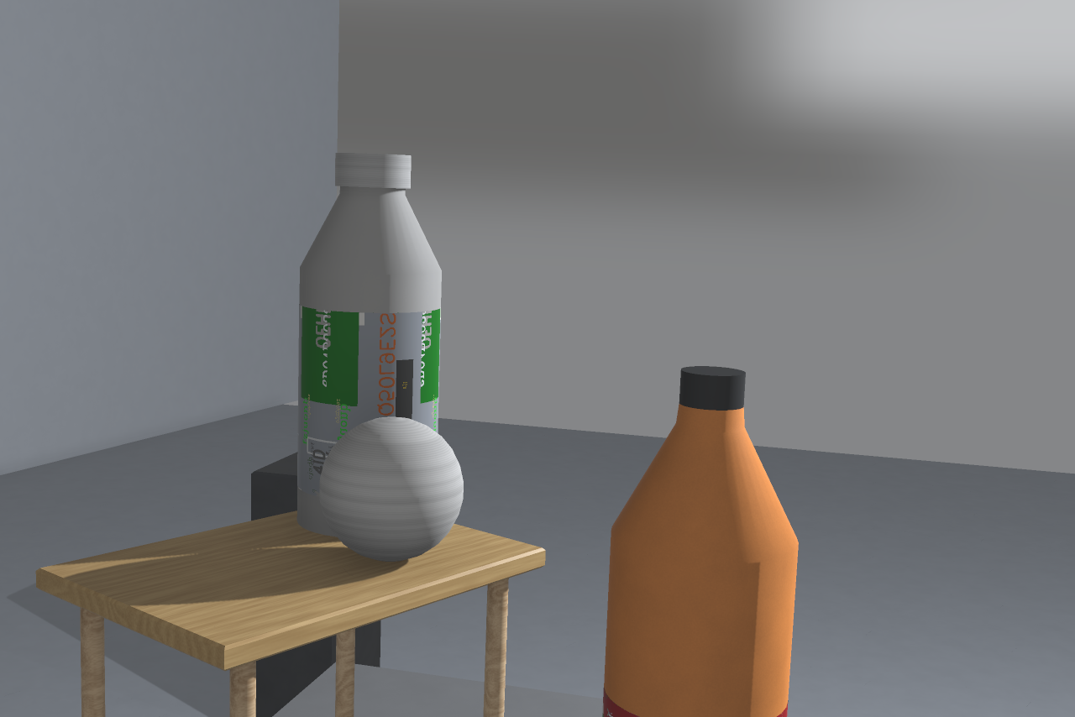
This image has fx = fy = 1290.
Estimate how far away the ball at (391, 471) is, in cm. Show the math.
Physical span ≈ 5.2 cm
Edge pixels: (391, 417), (391, 561)
Span in pixels = 561 - 417 = 144 px
Distance from the camera = focal length × physical span / span in pixels = 1290 × 5.2 / 144 = 46.6 cm
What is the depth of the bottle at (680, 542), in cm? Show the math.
Physical span ≈ 8.5 cm
Edge pixels: (610, 539), (797, 548)
Span in pixels = √((797 - 610)² + (548 - 539)²) = 187 px
Distance from the camera = focal length × physical span / span in pixels = 1290 × 8.5 / 187 = 58.6 cm
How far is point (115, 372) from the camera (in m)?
4.679
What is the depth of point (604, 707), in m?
0.616
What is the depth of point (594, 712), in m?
0.968
